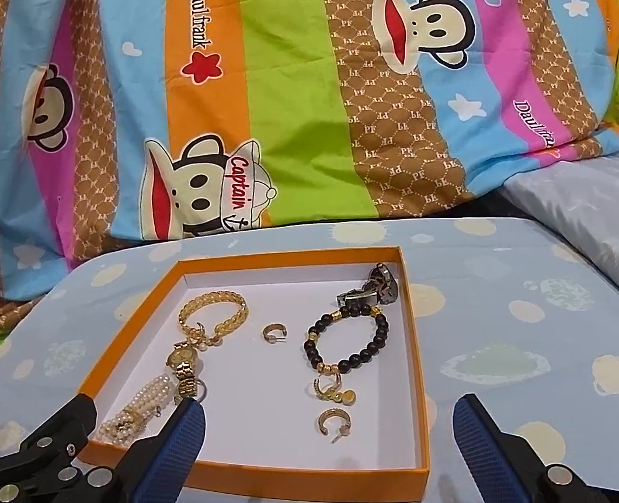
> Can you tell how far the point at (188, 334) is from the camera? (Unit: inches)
Estimated at 10.8 in.
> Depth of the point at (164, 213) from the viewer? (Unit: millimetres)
About 526 mm.
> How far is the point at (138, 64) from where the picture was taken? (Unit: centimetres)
50.2 cm from the camera.
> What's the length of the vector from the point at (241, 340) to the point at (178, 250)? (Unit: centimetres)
About 21.9 cm apart.
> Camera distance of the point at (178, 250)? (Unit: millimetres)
It's roughly 435 mm from the lens.
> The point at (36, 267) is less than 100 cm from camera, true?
yes
